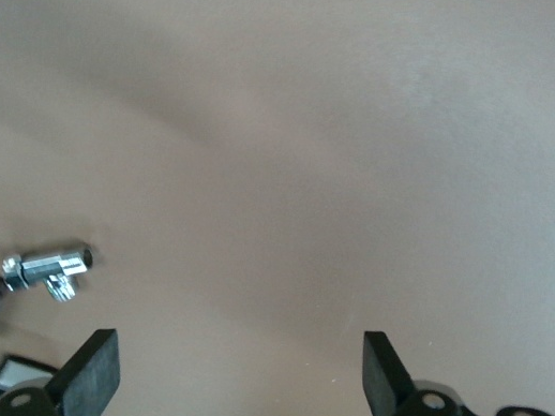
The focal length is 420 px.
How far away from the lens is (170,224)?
300 millimetres

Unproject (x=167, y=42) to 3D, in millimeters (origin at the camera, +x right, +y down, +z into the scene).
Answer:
(-64, -97, 238)

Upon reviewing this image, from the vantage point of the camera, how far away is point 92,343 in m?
0.136

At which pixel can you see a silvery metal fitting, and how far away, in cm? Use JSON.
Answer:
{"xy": [47, 268], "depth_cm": 29.1}

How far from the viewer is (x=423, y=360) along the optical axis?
39.0 cm

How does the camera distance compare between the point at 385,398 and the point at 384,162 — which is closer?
the point at 385,398

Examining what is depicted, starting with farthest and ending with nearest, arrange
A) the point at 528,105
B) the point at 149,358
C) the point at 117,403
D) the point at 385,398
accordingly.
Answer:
the point at 117,403 > the point at 149,358 > the point at 528,105 > the point at 385,398

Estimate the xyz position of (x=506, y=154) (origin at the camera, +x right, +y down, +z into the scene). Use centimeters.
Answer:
(15.8, -3.7, 28.9)

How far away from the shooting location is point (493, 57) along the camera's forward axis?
255 millimetres

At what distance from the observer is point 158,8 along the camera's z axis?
22.9 centimetres

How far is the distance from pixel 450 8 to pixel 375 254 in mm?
177

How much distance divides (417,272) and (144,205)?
218 mm

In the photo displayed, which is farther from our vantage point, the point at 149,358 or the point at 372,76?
the point at 149,358

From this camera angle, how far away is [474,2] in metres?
0.238

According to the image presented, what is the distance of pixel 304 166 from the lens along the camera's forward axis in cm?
28.4

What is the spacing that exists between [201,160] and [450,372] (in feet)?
1.023

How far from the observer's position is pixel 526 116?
275 mm

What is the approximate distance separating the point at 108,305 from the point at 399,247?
0.774ft
